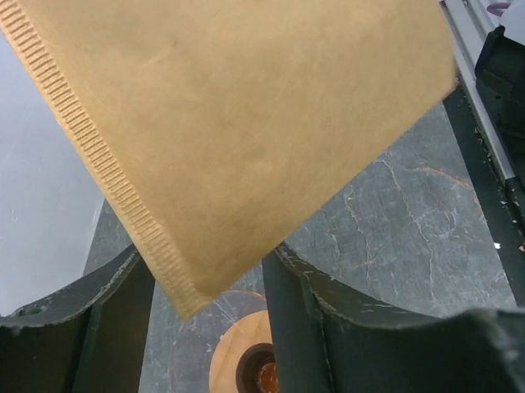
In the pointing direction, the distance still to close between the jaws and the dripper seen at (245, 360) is 1.5 centimetres.
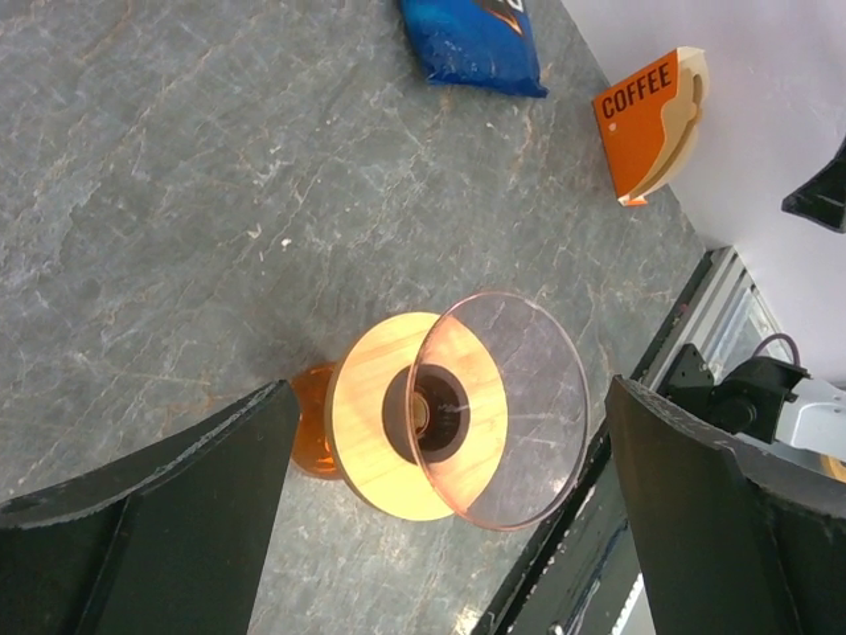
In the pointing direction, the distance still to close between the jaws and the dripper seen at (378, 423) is 7.6 centimetres.
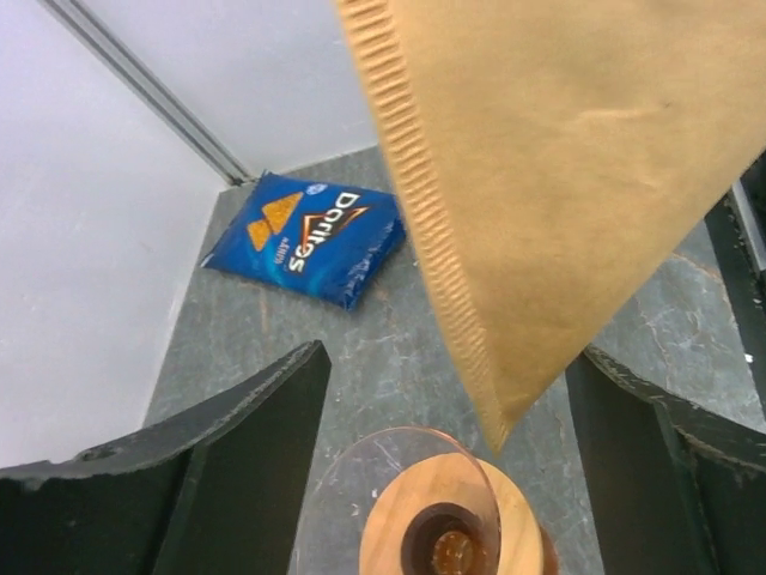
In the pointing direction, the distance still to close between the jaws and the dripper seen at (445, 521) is 1.7 centimetres.
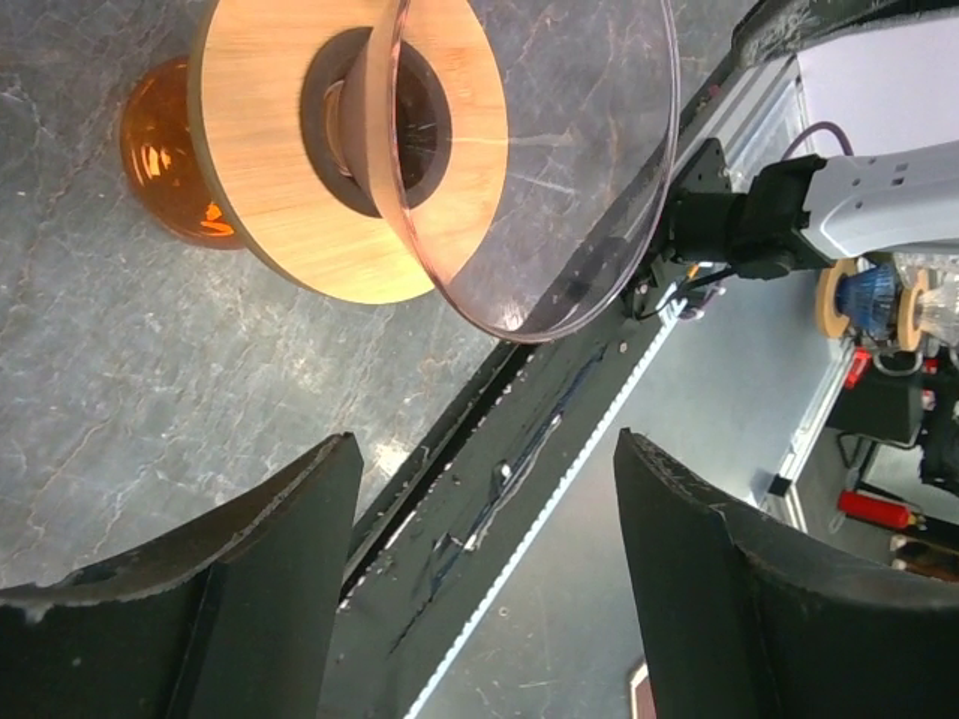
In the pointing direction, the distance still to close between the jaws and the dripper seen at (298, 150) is 9.5 centimetres.
